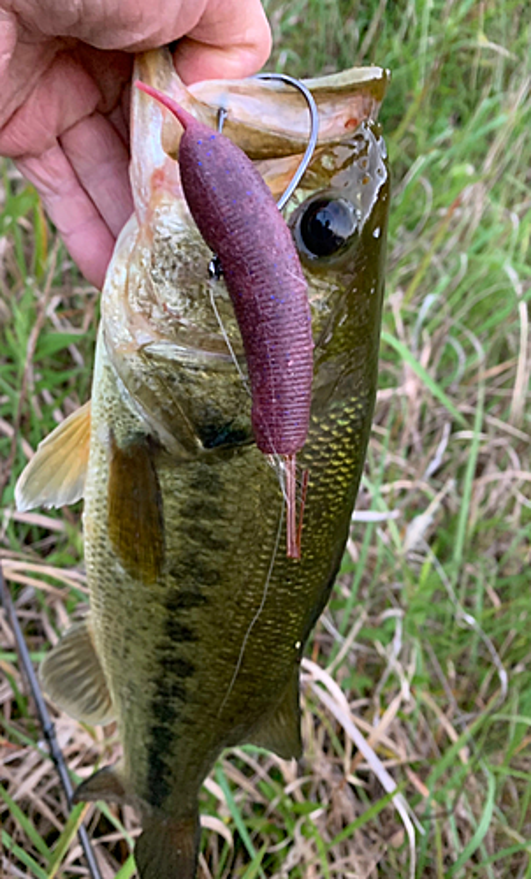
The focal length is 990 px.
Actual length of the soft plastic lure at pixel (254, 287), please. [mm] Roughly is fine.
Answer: 96 mm
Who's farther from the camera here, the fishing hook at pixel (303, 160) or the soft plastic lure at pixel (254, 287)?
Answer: The fishing hook
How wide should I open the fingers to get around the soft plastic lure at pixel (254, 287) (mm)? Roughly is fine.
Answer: 15 mm
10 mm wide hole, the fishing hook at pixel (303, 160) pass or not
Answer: No
